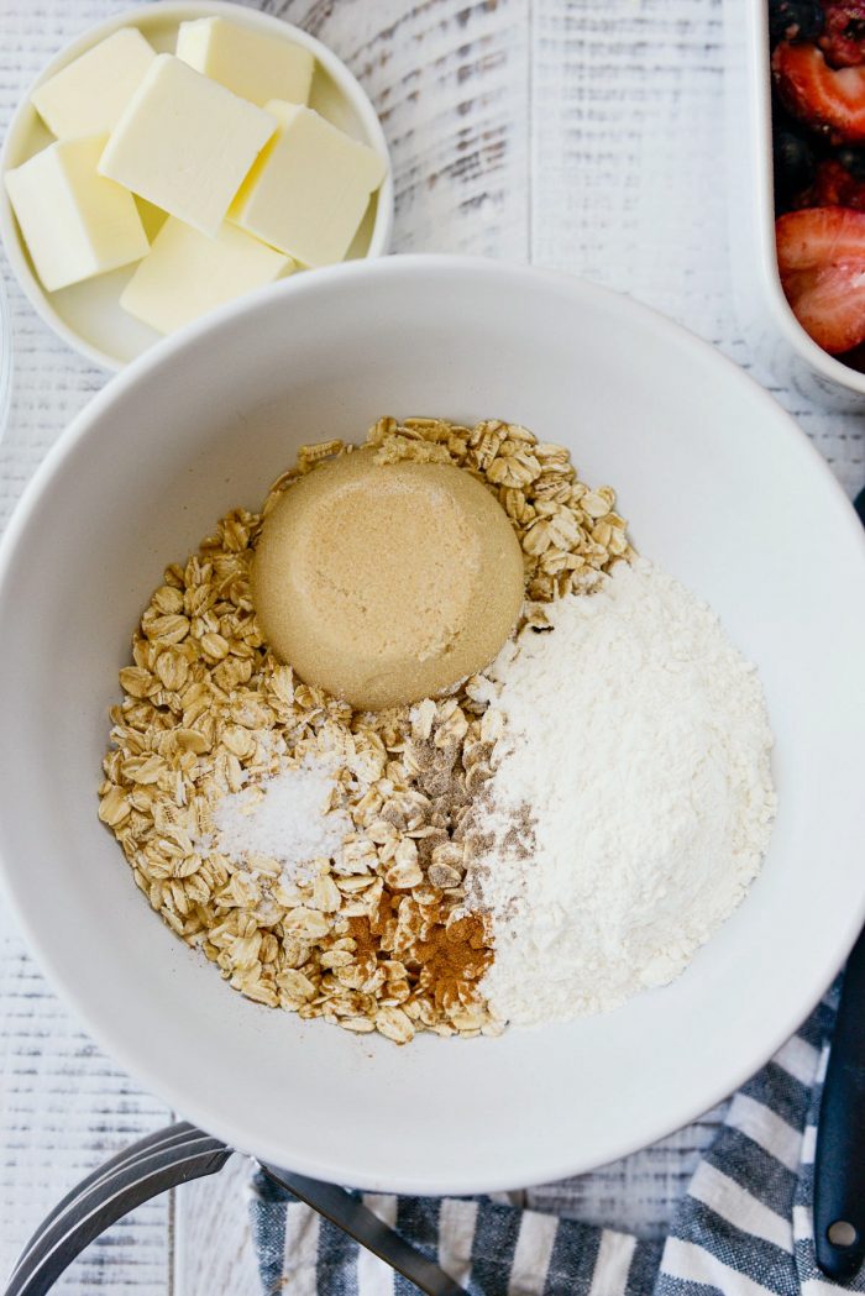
> What's the depth of the white flour at x=623, y=795 in this frame? Use millimeters.
roughly 429 mm
> How far away from the viewer does the coarse salt at x=284, y=818 sit? Use millimeters.
roughly 436 mm
> How far back from the lens is the brown sugar mound at x=388, y=580? Use millimeters.
roughly 438 mm
